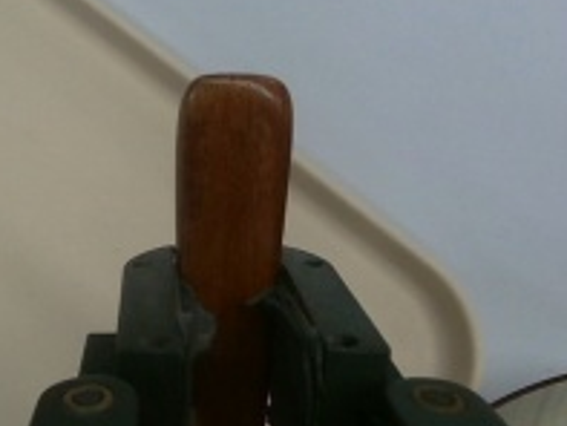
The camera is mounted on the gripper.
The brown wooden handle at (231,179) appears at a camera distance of 9 cm.
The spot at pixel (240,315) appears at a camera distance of 9 cm.
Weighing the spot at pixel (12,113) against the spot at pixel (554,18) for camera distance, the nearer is the spot at pixel (12,113).
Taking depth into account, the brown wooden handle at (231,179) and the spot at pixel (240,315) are 2 cm apart.
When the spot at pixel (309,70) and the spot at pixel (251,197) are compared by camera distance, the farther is the spot at pixel (309,70).
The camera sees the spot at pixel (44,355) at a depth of 19 cm.
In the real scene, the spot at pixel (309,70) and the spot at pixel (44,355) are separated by 13 cm, point to point.
